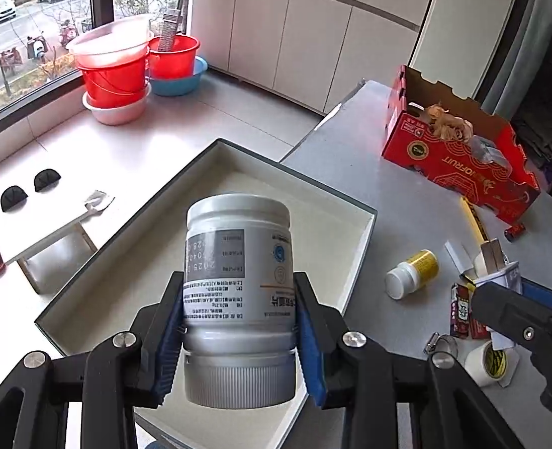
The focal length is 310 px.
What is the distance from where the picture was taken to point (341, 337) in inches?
3.37

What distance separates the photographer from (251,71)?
4.746 feet

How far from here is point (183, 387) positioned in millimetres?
214

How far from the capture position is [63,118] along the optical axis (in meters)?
1.15

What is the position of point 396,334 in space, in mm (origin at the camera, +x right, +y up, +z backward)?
(125, -113, -285)

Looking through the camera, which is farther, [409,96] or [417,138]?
[409,96]

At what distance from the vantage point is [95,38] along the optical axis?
0.87 metres

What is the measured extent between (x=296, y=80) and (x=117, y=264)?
1335 millimetres

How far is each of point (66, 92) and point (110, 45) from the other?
0.41m

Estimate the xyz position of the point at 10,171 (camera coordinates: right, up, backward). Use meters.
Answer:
(-1.099, 0.203, -0.923)

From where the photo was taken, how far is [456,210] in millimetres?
426

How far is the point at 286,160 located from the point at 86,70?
1070 mm

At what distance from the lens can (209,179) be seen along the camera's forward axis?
35.6 cm

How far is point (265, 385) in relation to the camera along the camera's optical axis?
83 millimetres

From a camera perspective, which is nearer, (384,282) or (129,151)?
(384,282)

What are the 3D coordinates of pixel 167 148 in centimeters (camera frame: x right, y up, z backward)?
(-43.7, 30.8, -117.2)

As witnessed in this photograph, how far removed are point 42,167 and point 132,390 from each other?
1.31 meters

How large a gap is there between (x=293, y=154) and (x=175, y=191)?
7.12 inches

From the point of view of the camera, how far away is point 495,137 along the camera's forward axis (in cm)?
55.1

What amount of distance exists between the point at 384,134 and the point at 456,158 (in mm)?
147

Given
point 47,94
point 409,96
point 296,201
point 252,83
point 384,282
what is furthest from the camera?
point 252,83

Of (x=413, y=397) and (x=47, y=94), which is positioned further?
(x=47, y=94)

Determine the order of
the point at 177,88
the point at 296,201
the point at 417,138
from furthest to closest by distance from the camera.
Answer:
the point at 177,88, the point at 417,138, the point at 296,201
